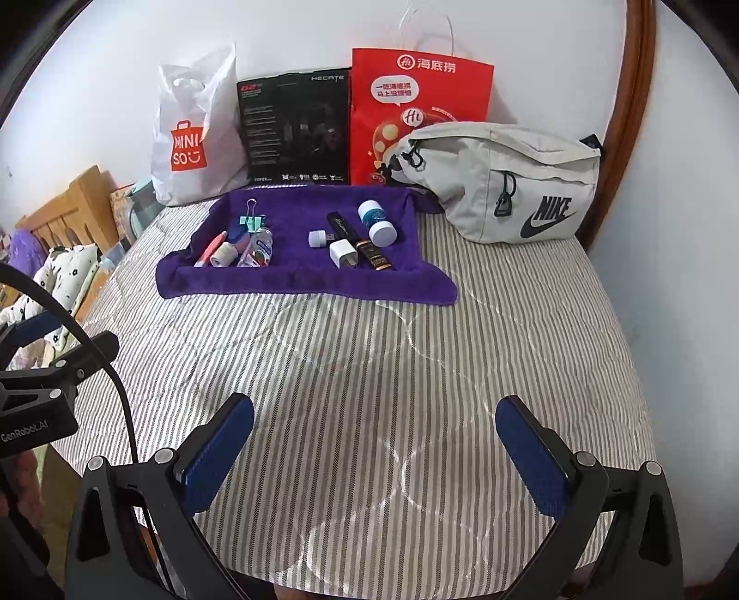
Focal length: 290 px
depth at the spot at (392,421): 24.7 cm
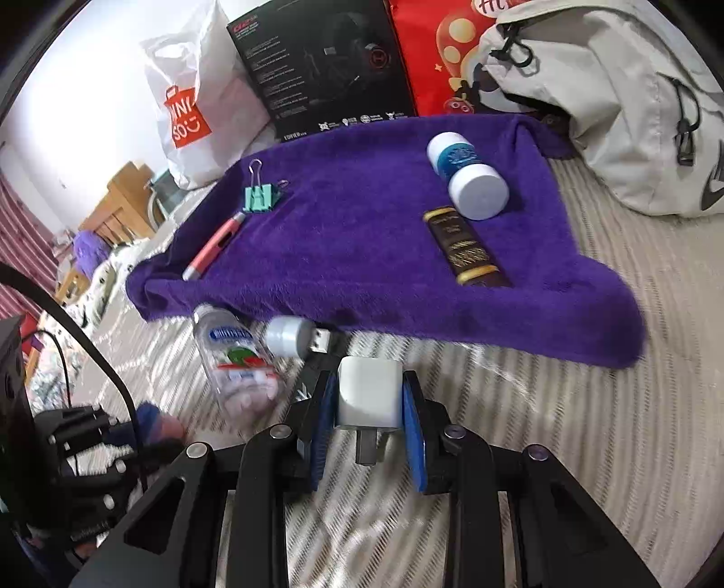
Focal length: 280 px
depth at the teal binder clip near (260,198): 24.8 cm
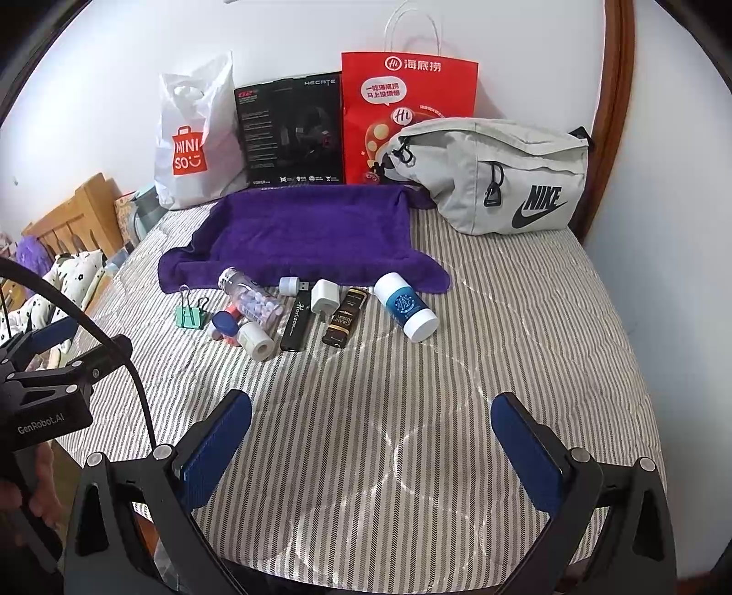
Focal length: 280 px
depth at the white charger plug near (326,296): 29.5 cm
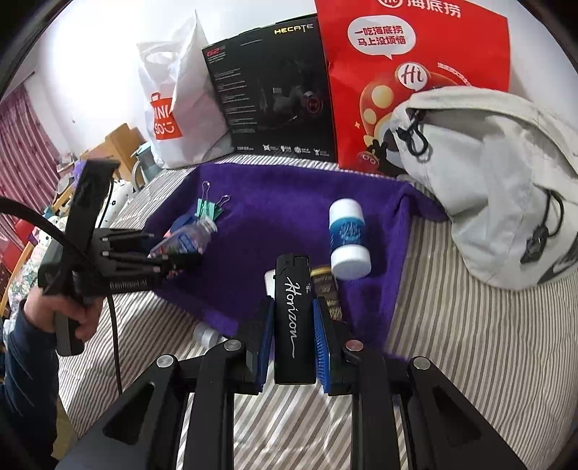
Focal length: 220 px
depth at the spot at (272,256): 23.8 cm
